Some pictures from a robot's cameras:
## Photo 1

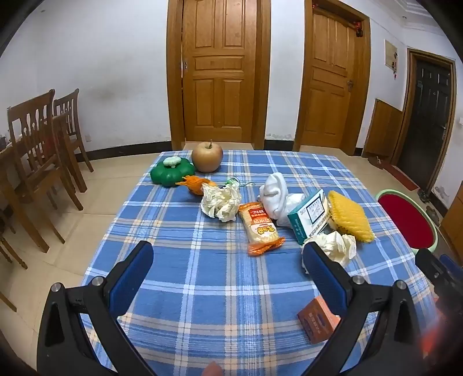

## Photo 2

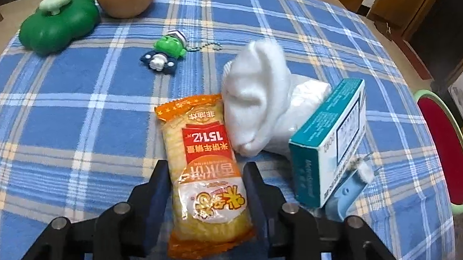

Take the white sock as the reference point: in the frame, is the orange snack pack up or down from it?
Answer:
down
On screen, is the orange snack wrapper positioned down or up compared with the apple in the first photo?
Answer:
down
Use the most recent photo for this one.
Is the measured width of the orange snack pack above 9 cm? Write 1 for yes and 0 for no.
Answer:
0
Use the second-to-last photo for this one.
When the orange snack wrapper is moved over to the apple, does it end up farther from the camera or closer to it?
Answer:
farther
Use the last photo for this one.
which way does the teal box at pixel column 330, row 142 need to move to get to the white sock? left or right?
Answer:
left
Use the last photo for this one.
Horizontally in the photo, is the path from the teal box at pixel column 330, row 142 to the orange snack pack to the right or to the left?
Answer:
left
